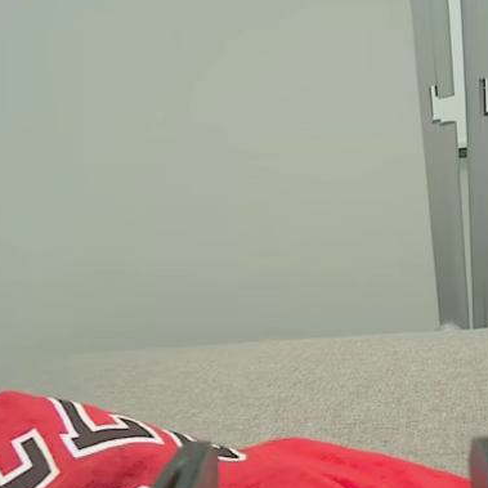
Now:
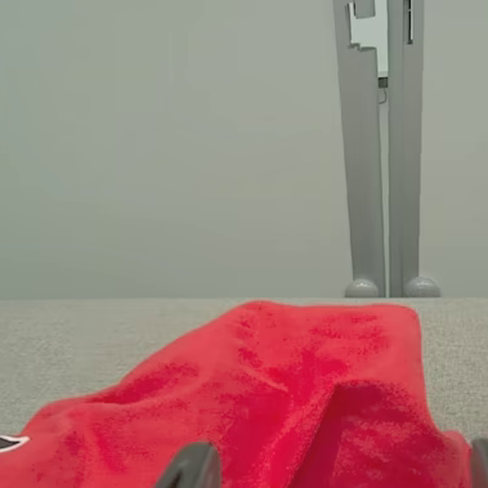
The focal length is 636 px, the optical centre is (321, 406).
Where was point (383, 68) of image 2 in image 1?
[462, 140]
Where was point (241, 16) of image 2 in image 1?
[338, 105]
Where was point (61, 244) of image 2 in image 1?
[177, 308]
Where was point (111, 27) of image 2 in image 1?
[227, 123]
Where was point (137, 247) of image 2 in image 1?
[244, 308]
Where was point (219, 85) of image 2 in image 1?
[319, 164]
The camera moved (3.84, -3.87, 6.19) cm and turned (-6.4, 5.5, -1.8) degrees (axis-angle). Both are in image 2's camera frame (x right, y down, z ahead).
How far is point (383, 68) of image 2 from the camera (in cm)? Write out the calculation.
Match in image 1: (462, 140)
Lens distortion: small
With the camera's turn undone = (462, 140) rotated by (6.4, -5.5, 1.8) degrees = (415, 62)
Parallax in x = 415 - 383 = 32 px
Pixels from centre = 415 - 321 = 94 px
Depth = (focal length * move right - pixels from centre * move ahead) / parallax = (636 * 3.84 - 94 * 6.19) / 32 = (2442.24 - 581.86) / 32 = 1860.38 / 32 = 58.1 cm
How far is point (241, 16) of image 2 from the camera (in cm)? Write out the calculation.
Match in image 1: (338, 105)
Lens distortion: too large to triangulate
Depth by eye ~ 56.8 cm
